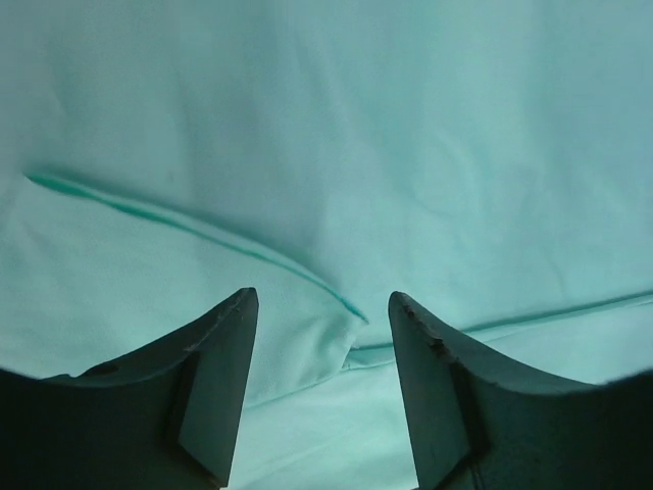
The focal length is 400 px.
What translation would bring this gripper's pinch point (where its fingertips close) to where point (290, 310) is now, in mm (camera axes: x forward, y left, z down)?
(68, 19, 14)

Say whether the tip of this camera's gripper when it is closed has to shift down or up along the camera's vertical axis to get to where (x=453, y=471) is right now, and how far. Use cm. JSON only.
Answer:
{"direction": "down", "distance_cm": 2.5}

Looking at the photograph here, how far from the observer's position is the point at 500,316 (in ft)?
0.882

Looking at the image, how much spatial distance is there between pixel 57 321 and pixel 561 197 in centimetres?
29.2

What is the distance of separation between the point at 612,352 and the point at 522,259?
0.146 meters

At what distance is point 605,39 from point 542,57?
0.148ft

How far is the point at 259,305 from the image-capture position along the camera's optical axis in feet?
0.690

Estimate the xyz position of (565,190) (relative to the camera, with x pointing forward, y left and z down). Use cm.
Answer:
(25.3, -15.3, -3.7)

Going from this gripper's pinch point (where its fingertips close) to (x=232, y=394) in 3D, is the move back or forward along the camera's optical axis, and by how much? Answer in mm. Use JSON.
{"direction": "back", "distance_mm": 35}

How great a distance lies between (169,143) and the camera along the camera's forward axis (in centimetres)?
17.3

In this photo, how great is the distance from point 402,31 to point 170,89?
4.37 inches

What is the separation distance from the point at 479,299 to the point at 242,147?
176 millimetres

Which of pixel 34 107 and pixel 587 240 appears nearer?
pixel 34 107

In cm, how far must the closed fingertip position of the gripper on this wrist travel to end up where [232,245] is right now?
6.8

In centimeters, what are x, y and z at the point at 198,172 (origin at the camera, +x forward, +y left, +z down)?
(18.0, 5.9, -3.5)

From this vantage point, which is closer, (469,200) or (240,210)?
(240,210)

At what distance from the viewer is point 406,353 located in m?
0.126

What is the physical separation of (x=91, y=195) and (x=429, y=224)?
0.558 feet

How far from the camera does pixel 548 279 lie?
27.3cm

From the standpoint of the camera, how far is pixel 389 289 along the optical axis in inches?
9.17

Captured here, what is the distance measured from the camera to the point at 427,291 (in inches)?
9.54

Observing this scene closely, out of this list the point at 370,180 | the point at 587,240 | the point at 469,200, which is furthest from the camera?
the point at 587,240

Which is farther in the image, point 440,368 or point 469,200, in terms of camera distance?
point 469,200

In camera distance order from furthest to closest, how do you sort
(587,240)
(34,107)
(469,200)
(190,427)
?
1. (587,240)
2. (469,200)
3. (34,107)
4. (190,427)

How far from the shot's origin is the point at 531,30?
211mm

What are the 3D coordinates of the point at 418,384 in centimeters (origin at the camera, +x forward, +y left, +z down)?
(11.0, -2.5, 3.7)

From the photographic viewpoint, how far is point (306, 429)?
0.246 m
